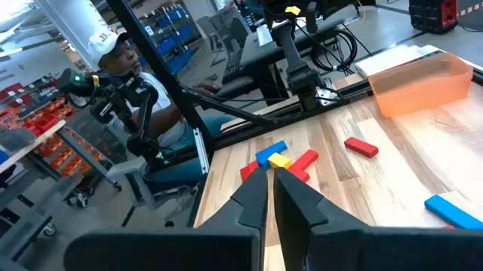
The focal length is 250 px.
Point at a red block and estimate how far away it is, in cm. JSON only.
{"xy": [361, 147], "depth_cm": 54.5}
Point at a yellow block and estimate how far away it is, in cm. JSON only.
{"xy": [279, 161], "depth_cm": 60.9}
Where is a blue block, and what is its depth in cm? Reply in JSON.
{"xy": [438, 205], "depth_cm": 37.3}
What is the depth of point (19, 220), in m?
2.394
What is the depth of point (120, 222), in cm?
230.8
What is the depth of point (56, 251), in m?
2.399
